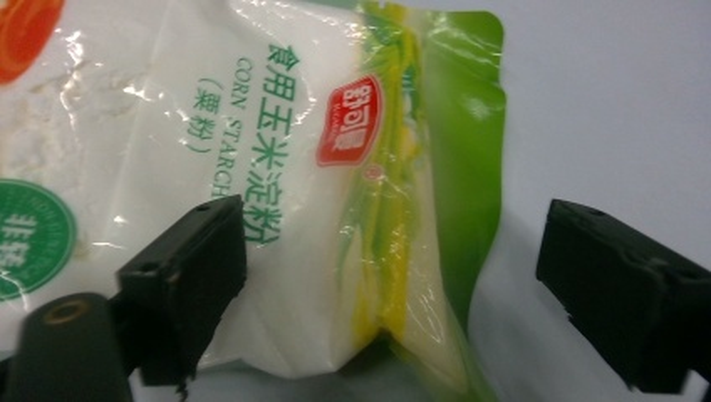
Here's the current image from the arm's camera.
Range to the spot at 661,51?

About 0.193 m

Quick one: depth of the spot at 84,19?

About 0.099 m

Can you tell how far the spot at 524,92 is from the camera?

About 0.163 m

